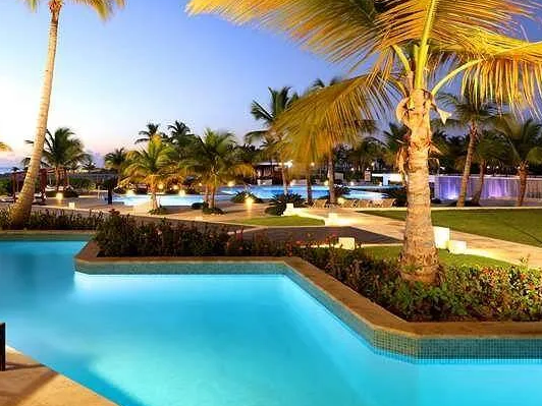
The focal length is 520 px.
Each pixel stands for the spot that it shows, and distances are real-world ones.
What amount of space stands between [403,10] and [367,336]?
3459 mm

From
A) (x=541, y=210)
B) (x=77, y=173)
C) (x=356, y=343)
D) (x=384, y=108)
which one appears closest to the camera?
(x=356, y=343)

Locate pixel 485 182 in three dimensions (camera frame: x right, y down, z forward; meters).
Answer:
(11.41, -1.24, 31.00)

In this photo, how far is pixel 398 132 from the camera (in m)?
26.9

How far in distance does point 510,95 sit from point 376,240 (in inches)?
222

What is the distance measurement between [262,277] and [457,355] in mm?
3915

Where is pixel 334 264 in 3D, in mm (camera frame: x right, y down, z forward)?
(890, 880, 8098)

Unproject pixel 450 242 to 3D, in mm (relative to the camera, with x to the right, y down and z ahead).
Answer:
(3277, 701, 10649)

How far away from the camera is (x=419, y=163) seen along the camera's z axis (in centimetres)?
668

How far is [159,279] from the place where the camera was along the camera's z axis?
331 inches

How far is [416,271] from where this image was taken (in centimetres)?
674

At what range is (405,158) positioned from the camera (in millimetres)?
6729

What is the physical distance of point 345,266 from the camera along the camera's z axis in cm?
801

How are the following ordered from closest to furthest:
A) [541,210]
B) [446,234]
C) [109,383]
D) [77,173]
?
[109,383] < [446,234] < [541,210] < [77,173]

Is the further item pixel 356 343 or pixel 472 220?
pixel 472 220

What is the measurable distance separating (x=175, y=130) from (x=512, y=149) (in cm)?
1910

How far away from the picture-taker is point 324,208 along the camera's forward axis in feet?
65.7

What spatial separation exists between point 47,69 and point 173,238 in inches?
242

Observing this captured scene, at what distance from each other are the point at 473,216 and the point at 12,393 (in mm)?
17156

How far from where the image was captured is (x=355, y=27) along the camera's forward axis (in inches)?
261

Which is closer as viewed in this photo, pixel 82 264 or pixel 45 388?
pixel 45 388

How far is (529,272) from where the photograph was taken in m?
7.61
